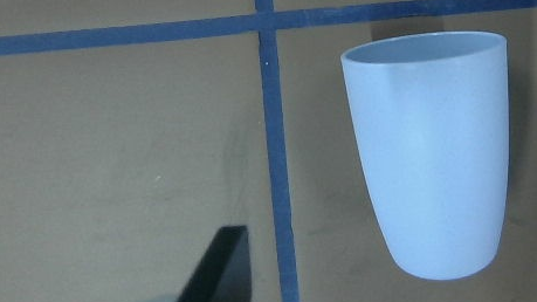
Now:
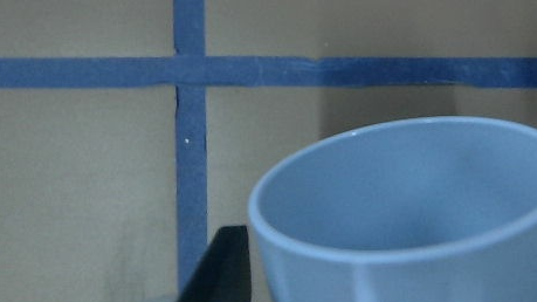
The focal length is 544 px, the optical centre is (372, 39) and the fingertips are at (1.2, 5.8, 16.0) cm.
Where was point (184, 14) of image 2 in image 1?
out of view
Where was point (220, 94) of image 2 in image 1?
[284, 33]
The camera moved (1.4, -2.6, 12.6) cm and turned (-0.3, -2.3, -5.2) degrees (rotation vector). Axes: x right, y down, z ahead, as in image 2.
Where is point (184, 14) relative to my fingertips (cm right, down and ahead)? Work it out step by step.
In image 1: out of view, so can't triangulate
Depth by eye ≈ 17.5 cm
Right of the camera = (x − centre x) × depth / focal length = (184 − 372) × 17.5 / 544 = -6.0 cm
Down from the camera = (y − centre y) × depth / focal length = (14 − 39) × 17.5 / 544 = -0.8 cm
From the fingertips = (right, down, depth) − fingertips = (-6.0, -0.8, 17.5) − (1.2, 5.8, 16.0) = (-7.2, -6.6, 1.5) cm
Between the fingers? no
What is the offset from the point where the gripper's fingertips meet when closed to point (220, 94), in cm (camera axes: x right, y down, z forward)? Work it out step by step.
In image 1: (284, 33)
Lens distortion: small
Corrected for the turn = (284, 33) rotated by (0.3, 2.3, 5.2) degrees = (307, 23)
Disparity in x = 307 − 220 = 87 px
Pixels from centre = 307 − 372 = -65 px
Depth = (focal length × move right − pixels from centre × move ahead) / disparity = (544 × 1.4 − (-65) × 12.6) / 87 = (761.6 − (-819)) / 87 = 1580.6 / 87 = 18.2 cm
Right of the camera = (x − centre x) × depth / focal length = (220 − 372) × 18.2 / 544 = -5.1 cm
Down from the camera = (y − centre y) × depth / focal length = (94 − 39) × 18.2 / 544 = 1.8 cm
From the fingertips = (right, down, depth) − fingertips = (-5.1, 1.8, 18.2) − (1.2, 5.8, 16.0) = (-6.3, -4.0, 2.2) cm
Between the fingers? no
